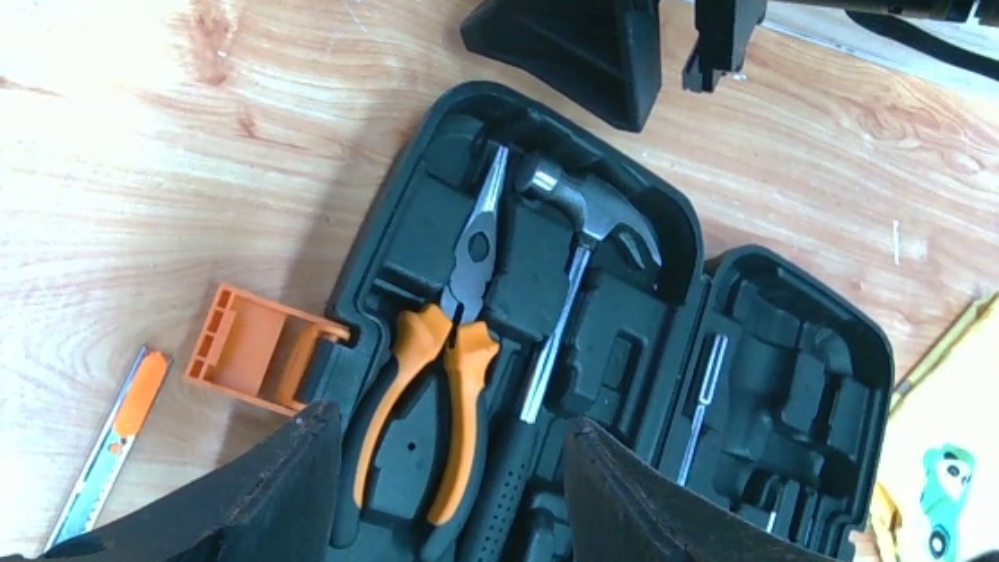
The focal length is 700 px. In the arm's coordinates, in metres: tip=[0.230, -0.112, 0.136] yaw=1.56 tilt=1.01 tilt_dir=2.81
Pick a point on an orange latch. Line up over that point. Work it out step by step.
Orange latch: at (256, 343)
Where the gripper would land: (300, 403)
Error right in the picture ≈ -0.018 m
Error up in the picture ≈ 0.021 m
Picture right, in the arm's axes = (cos(yaw), sin(yaw)) = (cos(1.56), sin(1.56)) = (0.011, 1.000)
Picture up, in the arm's axes = (-sin(yaw), cos(yaw)) = (-1.000, 0.011)
Move = error right * picture right + error up * picture up = -0.018 * (0.011, 1.000) + 0.021 * (-1.000, 0.011) = (-0.021, -0.018) m
Goal = tip + move = (0.230, -0.112) + (-0.021, -0.018) = (0.209, -0.130) m
Distance to move = sqrt((-0.021)^2 + (-0.018)^2) = 0.028 m
Lined up before moving (within 0.02 m)? 0.028 >= 0.02, so no
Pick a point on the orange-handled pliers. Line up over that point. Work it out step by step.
Orange-handled pliers: at (424, 329)
Where the gripper would land: (300, 403)
Error right in the picture ≈ 0.038 m
Error up in the picture ≈ 0.028 m
Picture right, in the arm's axes = (cos(yaw), sin(yaw)) = (cos(1.56), sin(1.56)) = (0.011, 1.000)
Picture up, in the arm's axes = (-sin(yaw), cos(yaw)) = (-1.000, 0.011)
Move = error right * picture right + error up * picture up = 0.038 * (0.011, 1.000) + 0.028 * (-1.000, 0.011) = (-0.028, 0.038) m
Goal = tip + move = (0.230, -0.112) + (-0.028, 0.038) = (0.202, -0.074) m
Distance to move = sqrt((-0.028)^2 + 0.038^2) = 0.047 m
Lined up before moving (within 0.02 m)? 0.047 >= 0.02, so no
